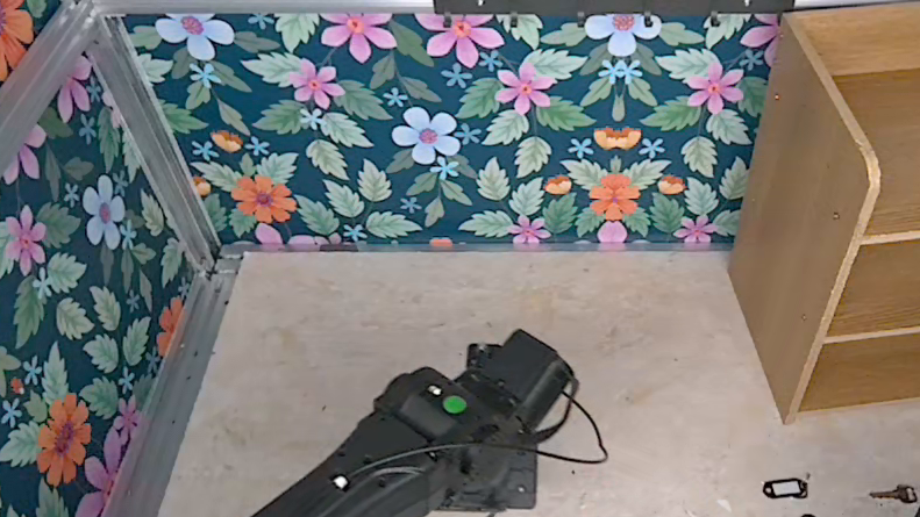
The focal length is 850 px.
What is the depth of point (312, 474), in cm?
51.8
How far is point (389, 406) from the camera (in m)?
0.564
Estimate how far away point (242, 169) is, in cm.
115.9
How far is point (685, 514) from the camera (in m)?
0.969
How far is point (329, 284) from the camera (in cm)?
119.4
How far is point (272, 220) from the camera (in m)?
1.231
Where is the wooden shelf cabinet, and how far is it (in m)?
(858, 257), 0.814 m
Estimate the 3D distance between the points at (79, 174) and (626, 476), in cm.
72.2
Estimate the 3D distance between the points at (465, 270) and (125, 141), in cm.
46.2
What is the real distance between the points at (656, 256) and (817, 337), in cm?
35.9
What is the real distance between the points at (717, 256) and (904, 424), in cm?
34.6
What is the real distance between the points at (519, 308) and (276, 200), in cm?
38.1
